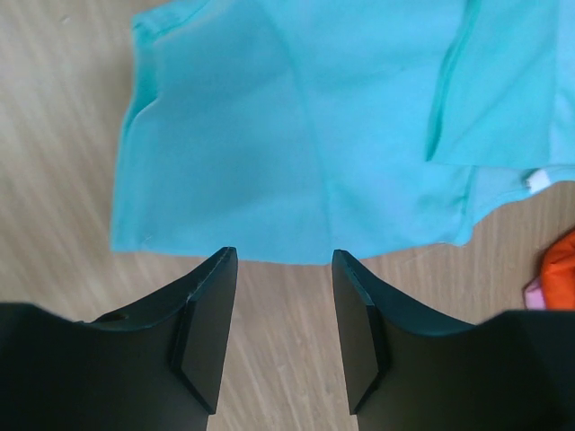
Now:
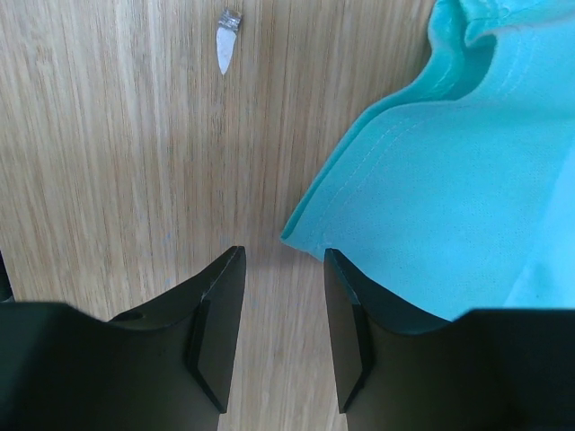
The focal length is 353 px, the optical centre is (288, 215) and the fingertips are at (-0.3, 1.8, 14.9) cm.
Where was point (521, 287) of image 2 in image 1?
[338, 213]
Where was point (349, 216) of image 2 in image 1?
[156, 210]
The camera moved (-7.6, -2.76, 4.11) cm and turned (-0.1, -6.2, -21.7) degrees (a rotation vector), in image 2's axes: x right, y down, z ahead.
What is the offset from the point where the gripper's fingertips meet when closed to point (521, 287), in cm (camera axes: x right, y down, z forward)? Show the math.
Same point in image 1: (338, 213)
Lens distortion: small
Without the rotation = (338, 213) rotated by (0.1, 6.2, 21.7) degrees = (374, 239)
Disparity in x = 374 − 521 = -147 px
Pixels from centre = 374 − 288 = 86 px
Depth = (focal length × move right − pixels from centre × move ahead) / disparity = (353 × (-7.6) − 86 × 4.11) / (-147) = (-2682.8 − 353.46) / (-147) = -3036.26 / (-147) = 20.7 cm
Right of the camera ≈ 13.9 cm
Down from the camera ≈ 4.3 cm
Offset = (right, down, depth) − fingertips = (13.9, 4.3, 20.7) − (-0.3, 1.8, 14.9) = (14.2, 2.5, 5.8) cm
Is that point where the fingertips would close? no
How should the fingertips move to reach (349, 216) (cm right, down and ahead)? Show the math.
Same point in image 1: (156, 210)
Lens distortion: small
Without the rotation = (156, 210) rotated by (0.1, 6.2, 21.7) degrees = (208, 170)
Disparity in x = 208 − 349 = -141 px
Pixels from centre = 208 − 288 = -80 px
Depth = (focal length × move right − pixels from centre × move ahead) / disparity = (353 × (-7.6) − (-80) × 4.11) / (-141) = (-2682.8 − (-328.8)) / (-141) = -2354 / (-141) = 16.7 cm
Right of the camera = (x − centre x) × depth / focal length = (349 − 288) × 16.7 / 353 = 2.9 cm
Down from the camera = (y − centre y) × depth / focal length = (216 − 215) × 16.7 / 353 = 0.0 cm
Offset = (right, down, depth) − fingertips = (2.9, 0.0, 16.7) − (-0.3, 1.8, 14.9) = (3.2, -1.8, 1.8) cm
Is that point where the fingertips would close? no
